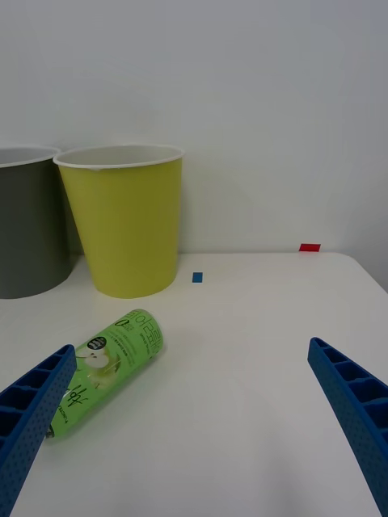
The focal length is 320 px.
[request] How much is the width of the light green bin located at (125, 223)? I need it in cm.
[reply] 16.8 cm
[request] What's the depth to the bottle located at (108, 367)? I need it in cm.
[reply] 34.2 cm
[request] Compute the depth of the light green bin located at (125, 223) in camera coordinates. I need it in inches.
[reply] 18.4 in
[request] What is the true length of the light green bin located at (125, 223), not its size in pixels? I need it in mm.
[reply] 276 mm
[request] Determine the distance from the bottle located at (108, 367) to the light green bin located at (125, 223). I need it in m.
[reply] 0.211 m
